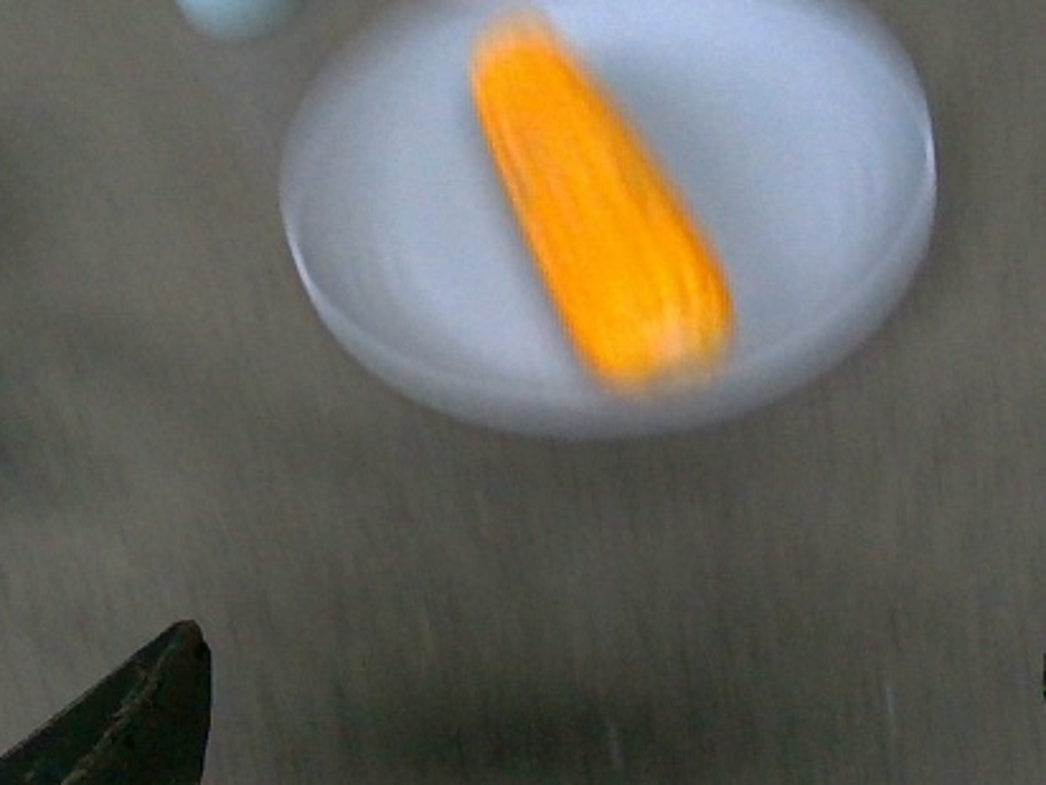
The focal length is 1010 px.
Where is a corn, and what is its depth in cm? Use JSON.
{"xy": [628, 268], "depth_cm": 30.7}
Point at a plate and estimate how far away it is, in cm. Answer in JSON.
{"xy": [775, 100], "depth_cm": 39.2}
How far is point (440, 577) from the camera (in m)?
0.302
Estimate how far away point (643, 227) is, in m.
0.314
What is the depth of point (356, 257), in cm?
36.7
